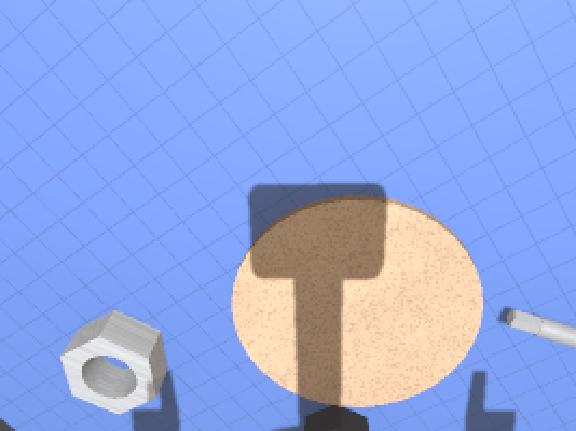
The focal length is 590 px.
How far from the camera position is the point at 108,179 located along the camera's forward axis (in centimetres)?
19.8

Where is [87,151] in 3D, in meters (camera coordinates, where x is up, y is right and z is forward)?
(0.019, -0.063, 0.195)

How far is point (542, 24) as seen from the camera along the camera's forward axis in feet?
0.547

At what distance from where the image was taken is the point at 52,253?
212 mm

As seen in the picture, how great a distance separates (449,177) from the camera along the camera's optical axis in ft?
0.614

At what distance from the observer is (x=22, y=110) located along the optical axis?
19.1 centimetres

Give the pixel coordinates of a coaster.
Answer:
(357, 300)

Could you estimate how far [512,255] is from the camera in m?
0.196

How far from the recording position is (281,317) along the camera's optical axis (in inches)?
8.28

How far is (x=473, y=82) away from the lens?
6.88 inches
